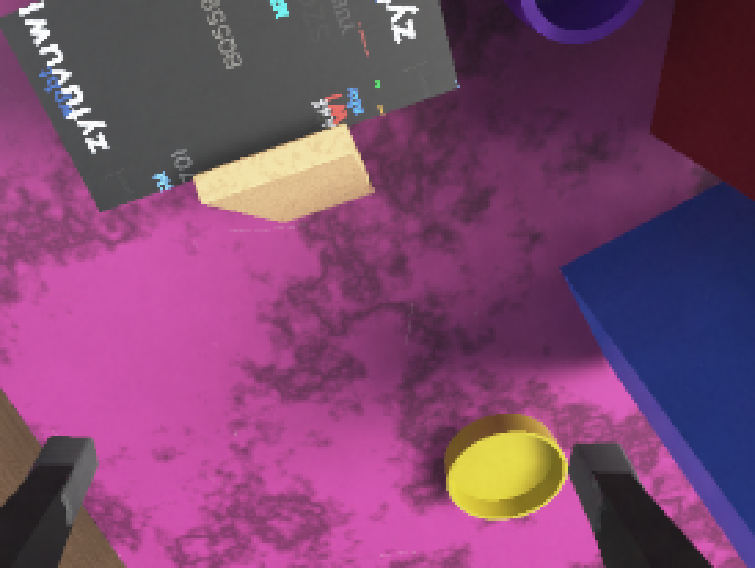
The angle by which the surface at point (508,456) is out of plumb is 90°.
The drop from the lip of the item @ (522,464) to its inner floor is 14 mm.
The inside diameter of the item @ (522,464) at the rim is 68 mm.
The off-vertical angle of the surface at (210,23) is 90°.
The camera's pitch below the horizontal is 61°.
